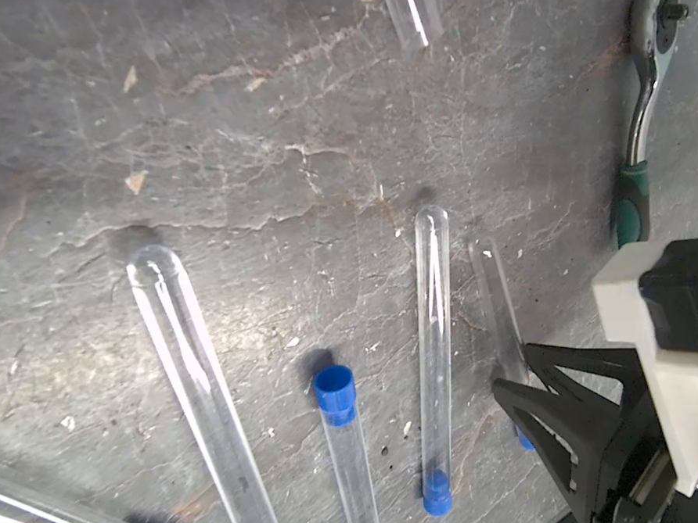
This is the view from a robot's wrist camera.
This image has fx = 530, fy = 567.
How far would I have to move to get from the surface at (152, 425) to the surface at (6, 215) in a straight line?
Around 7.2 cm.
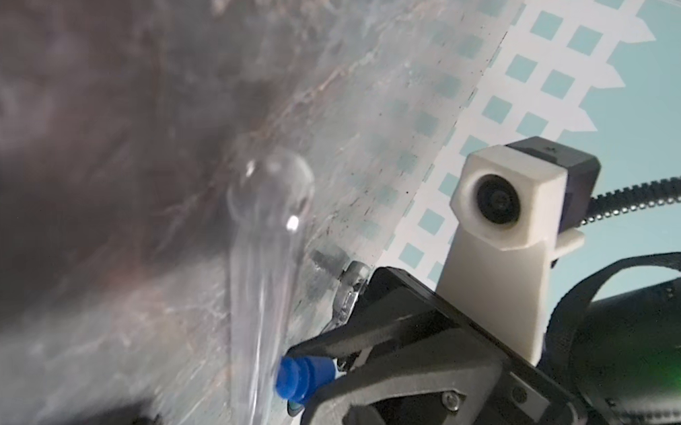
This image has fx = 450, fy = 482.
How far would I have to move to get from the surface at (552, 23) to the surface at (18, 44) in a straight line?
Around 75.7 cm.
